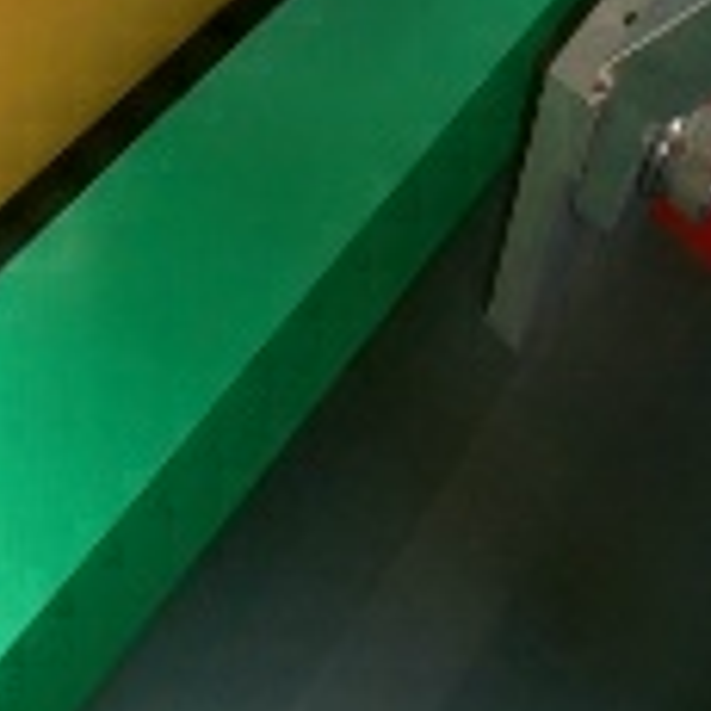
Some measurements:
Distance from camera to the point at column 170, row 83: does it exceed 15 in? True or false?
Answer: False
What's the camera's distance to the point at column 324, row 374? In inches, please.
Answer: 7.3 in
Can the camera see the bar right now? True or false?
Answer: True
